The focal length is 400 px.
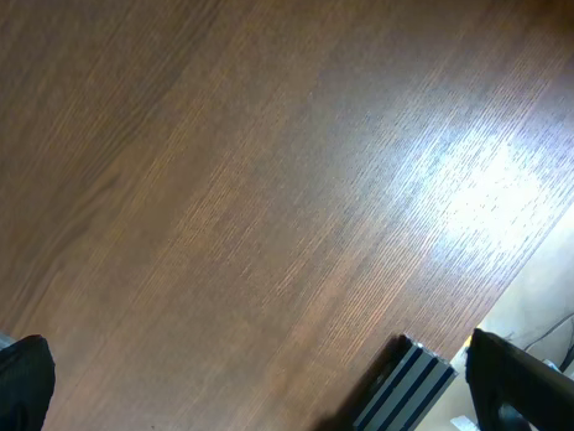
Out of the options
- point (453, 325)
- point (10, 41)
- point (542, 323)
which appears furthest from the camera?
point (542, 323)

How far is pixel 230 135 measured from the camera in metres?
0.362

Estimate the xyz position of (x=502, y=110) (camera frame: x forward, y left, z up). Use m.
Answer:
(0.397, -0.201, 0.098)

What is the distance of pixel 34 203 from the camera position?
34.5 centimetres

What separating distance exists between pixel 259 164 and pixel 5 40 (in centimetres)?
24.4

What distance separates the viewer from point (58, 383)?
380 mm

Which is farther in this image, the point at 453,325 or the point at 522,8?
the point at 453,325

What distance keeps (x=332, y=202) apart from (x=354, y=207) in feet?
0.073

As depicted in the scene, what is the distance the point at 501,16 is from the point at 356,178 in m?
0.193

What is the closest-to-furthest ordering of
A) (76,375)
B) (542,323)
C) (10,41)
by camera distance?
(10,41)
(76,375)
(542,323)

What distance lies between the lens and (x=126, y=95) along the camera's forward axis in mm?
341

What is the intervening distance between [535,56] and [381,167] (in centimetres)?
17.2

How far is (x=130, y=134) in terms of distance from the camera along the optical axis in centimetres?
34.7

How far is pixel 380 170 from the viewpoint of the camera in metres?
0.390

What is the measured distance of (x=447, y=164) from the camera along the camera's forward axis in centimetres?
39.9

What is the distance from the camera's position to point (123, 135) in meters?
0.347

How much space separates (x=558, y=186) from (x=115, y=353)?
0.467 metres

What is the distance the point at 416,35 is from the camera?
371 mm

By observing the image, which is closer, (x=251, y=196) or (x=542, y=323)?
(x=251, y=196)

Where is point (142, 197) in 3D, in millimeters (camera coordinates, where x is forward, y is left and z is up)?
(360, 134, 17)

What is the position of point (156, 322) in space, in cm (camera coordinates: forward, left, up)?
(38.4, 12.9, -10.5)

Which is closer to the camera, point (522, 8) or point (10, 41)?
point (10, 41)

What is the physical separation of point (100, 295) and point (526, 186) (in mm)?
427
